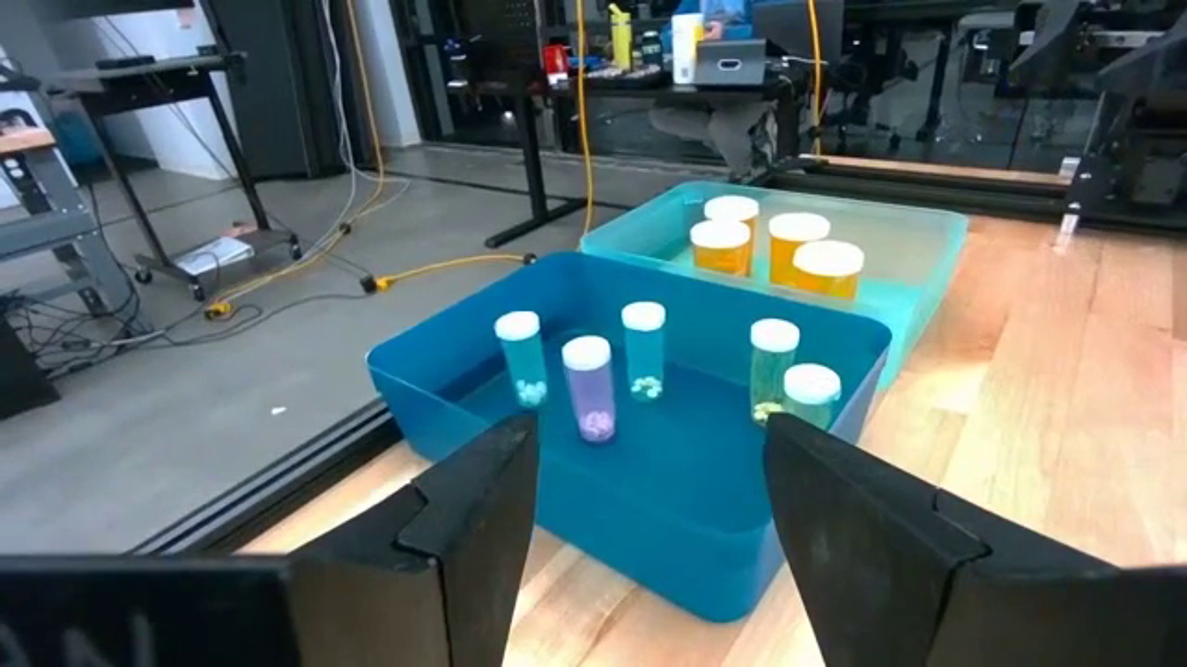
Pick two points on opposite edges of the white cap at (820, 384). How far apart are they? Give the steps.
Actual size ~ 2.7 cm
Edge pixels: (785, 384), (841, 384)
Apparent size = 841 - 785 = 56 px
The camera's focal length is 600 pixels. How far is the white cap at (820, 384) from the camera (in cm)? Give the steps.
Distance from the camera = focal length * actual size / apparent size = 600 * 2.7 / 56 = 28.9 cm
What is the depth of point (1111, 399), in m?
0.36
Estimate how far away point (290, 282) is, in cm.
296.2
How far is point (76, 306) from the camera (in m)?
2.85
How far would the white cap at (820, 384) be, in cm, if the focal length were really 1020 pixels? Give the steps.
Distance from the camera = focal length * actual size / apparent size = 1020 * 2.7 / 56 = 49.2 cm
